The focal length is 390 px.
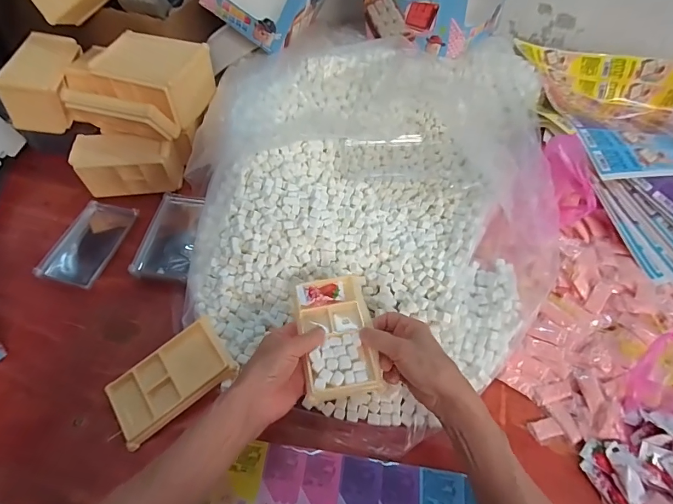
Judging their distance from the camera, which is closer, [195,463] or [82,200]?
[195,463]

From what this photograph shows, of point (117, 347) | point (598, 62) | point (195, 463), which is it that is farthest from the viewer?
point (598, 62)

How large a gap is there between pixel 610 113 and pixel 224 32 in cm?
72.9

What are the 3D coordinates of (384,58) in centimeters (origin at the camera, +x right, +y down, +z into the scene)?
(7.8, -32.2, 63.7)

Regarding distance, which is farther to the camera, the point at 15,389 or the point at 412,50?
the point at 412,50

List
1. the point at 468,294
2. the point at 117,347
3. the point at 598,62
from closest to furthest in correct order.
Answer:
the point at 117,347
the point at 468,294
the point at 598,62

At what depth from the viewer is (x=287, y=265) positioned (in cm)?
49.5

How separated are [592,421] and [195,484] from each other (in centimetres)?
41.8

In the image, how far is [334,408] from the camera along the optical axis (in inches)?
17.41

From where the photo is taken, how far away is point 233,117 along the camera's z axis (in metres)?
0.54

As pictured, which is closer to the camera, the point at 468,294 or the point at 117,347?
the point at 117,347

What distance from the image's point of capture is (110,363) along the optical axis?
45.2cm

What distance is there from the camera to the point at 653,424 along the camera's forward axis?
1.441ft

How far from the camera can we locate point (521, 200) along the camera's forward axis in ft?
1.80

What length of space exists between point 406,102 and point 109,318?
54.4 cm

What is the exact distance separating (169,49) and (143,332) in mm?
406

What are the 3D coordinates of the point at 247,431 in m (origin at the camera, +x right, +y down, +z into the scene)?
(-0.080, 0.159, 0.345)

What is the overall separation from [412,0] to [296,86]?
0.716ft

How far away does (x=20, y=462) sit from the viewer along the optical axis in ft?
1.31

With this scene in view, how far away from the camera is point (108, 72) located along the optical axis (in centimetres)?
53.8

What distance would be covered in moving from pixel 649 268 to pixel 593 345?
13.6 cm

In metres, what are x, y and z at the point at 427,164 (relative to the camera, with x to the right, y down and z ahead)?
(0.150, -0.147, 0.647)

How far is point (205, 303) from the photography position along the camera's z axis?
19.13 inches
